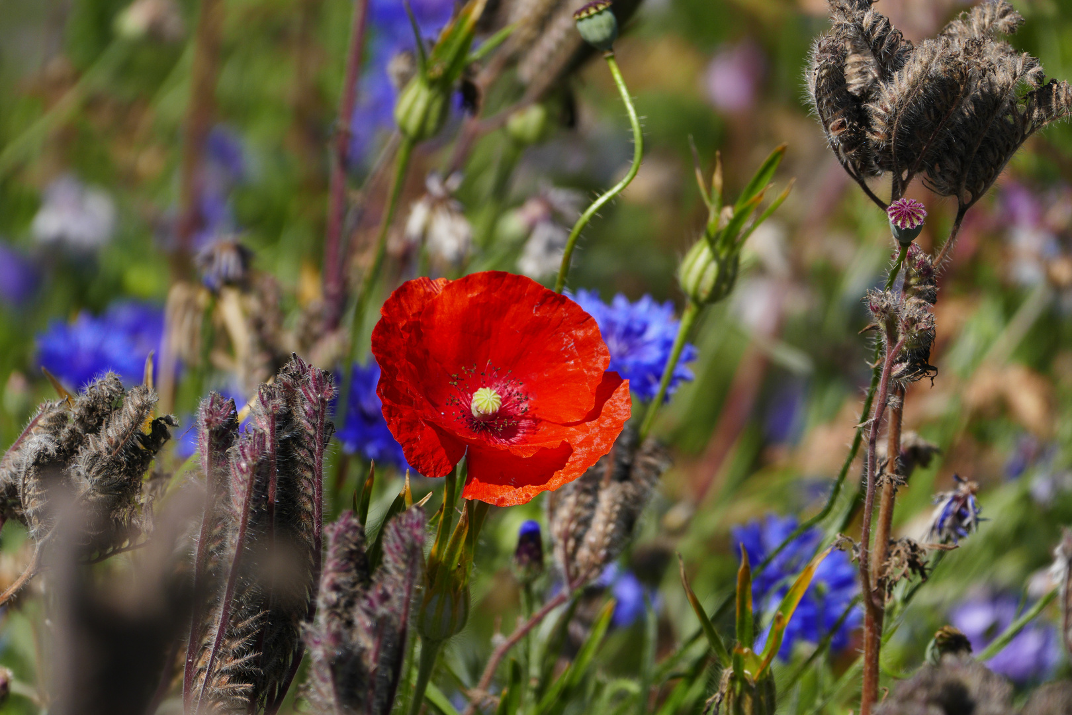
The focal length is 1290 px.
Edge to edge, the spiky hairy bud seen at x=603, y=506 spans 1.9 cm.
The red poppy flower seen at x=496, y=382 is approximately 5.8 cm in width.
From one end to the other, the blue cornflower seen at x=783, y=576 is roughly 4.4 cm.
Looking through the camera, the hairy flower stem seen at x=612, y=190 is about 29.3 cm away.
